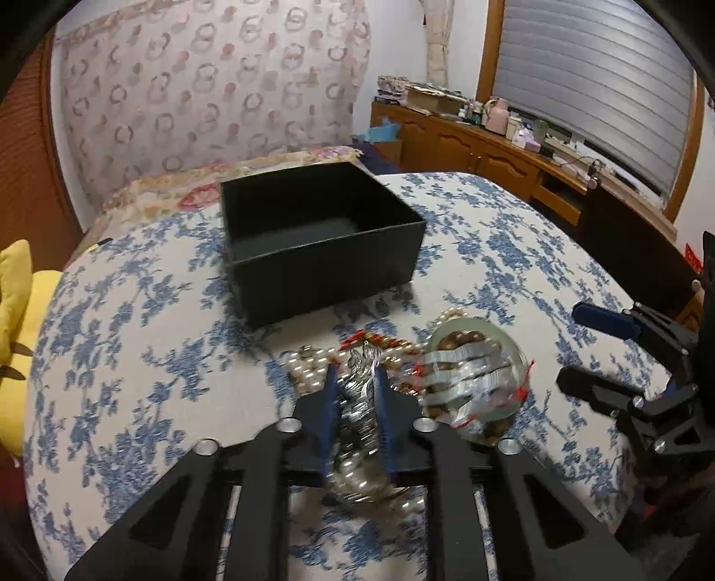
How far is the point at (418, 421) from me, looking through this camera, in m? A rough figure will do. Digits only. 0.08
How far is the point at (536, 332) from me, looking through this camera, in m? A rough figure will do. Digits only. 0.19
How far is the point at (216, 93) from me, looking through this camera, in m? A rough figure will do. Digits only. 1.26
